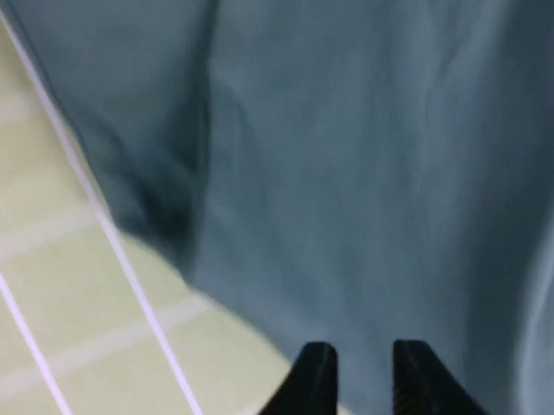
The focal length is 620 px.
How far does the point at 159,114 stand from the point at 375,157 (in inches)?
2.99

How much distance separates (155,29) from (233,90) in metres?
0.034

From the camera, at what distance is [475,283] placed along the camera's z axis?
0.218 metres

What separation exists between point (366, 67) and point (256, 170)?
2.12 inches

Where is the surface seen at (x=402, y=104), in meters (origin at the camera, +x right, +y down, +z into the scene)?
(0.045, -0.037, 0.219)

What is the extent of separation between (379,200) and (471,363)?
0.228ft

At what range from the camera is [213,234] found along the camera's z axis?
0.219 meters

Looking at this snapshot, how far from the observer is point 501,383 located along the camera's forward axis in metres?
0.219

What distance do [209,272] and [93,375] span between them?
0.170ft

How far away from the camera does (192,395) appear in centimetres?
21.7

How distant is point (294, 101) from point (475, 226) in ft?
0.259

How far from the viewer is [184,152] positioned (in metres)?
0.219

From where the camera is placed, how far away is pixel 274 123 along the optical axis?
8.59 inches

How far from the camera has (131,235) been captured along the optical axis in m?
0.220

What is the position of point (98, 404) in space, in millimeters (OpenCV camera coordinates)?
(-60, 67, 218)

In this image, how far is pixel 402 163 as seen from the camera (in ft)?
0.715

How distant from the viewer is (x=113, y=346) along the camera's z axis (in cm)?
21.9

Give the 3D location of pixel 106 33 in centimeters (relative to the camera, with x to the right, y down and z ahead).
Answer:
(-5.7, -5.9, 22.1)
